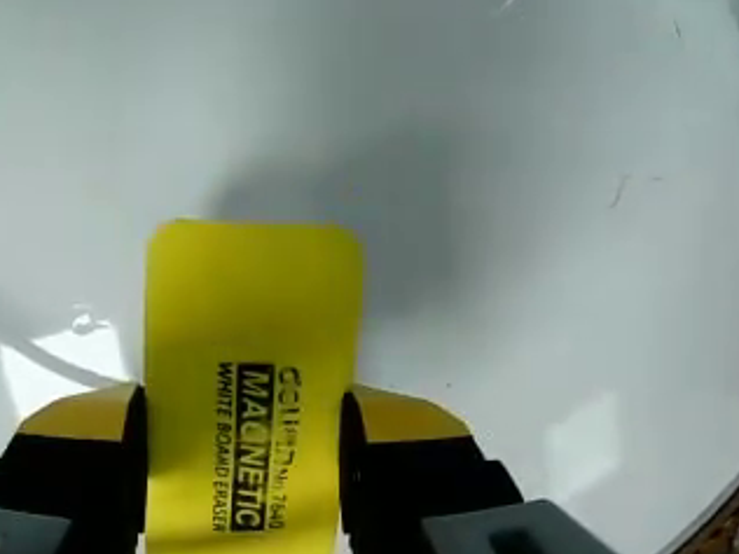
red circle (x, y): No red circle in this image
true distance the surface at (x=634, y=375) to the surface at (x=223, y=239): 228 mm
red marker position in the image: Can't see any red marker
